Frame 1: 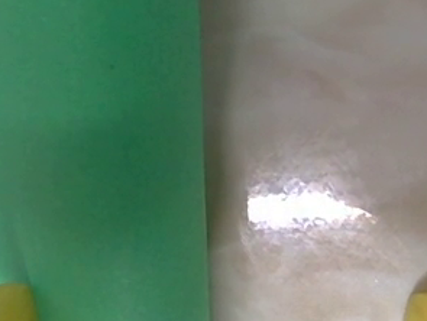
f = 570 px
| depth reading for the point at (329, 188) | 9 cm. |
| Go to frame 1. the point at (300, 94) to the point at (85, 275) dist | 5 cm. |
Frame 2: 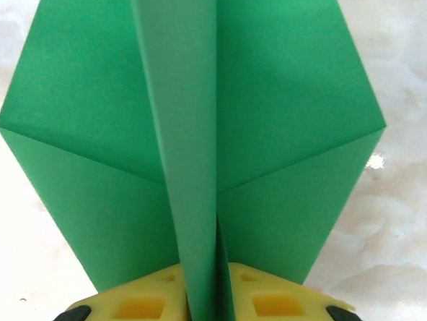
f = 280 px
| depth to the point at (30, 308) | 11 cm. |
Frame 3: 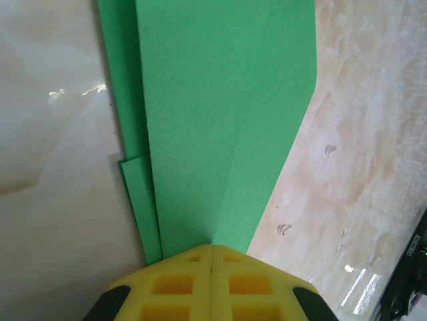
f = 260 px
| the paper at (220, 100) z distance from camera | 8 cm. |
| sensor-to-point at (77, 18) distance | 6 cm. |
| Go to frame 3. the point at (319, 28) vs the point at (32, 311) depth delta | 6 cm. |
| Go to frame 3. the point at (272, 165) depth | 11 cm. |
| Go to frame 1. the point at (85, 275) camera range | 10 cm. |
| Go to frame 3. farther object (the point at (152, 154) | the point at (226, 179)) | The point at (226, 179). |
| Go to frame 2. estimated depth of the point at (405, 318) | 10 cm. |
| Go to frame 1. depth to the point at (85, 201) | 9 cm. |
